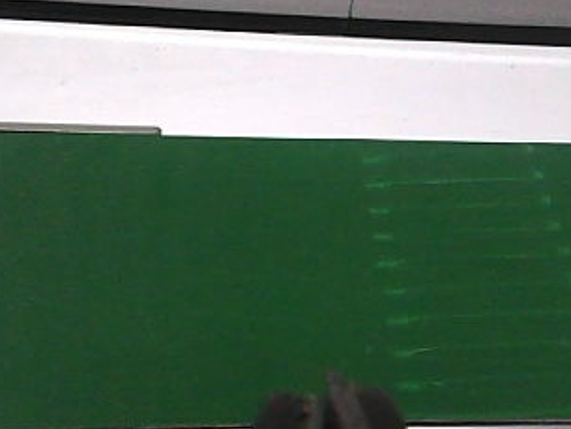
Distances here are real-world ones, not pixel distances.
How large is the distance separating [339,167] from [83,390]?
149 mm

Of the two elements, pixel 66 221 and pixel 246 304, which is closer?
pixel 246 304

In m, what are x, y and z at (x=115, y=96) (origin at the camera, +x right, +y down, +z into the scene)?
(-0.097, -0.067, 0.530)

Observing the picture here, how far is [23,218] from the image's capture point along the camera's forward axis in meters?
0.363

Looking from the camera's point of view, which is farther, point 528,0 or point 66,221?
point 528,0

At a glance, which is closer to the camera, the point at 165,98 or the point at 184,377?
the point at 184,377

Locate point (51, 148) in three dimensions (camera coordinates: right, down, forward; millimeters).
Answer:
(-98, -27, 392)

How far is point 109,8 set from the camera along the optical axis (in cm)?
57.9

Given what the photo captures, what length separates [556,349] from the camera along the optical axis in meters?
0.332

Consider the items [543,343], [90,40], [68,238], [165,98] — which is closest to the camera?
[543,343]

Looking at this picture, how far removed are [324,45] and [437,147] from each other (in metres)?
0.192

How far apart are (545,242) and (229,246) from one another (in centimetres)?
12.9

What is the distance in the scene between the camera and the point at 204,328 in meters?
0.330

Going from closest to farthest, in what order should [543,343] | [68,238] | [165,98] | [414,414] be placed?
[414,414] < [543,343] < [68,238] < [165,98]

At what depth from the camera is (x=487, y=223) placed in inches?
14.84

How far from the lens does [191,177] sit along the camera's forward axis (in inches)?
15.21

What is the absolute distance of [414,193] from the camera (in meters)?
0.387

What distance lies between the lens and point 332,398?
116 millimetres

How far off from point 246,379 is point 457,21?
0.351 metres

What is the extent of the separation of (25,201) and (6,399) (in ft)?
0.309

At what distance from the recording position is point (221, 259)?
355 mm

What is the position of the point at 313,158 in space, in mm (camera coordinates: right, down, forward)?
(12, -24, 399)
